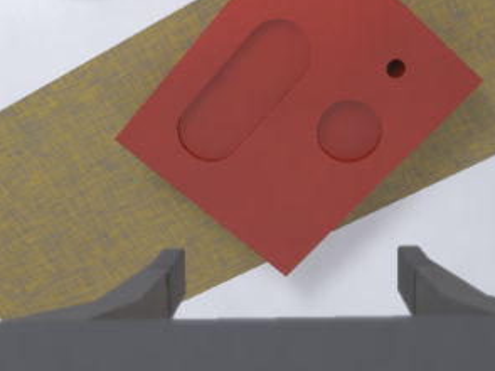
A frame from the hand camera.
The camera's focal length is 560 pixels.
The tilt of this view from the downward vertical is 22 deg.
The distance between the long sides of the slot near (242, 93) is 5 cm.
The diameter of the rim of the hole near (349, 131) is 5 cm.
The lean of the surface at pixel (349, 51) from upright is 90 deg.
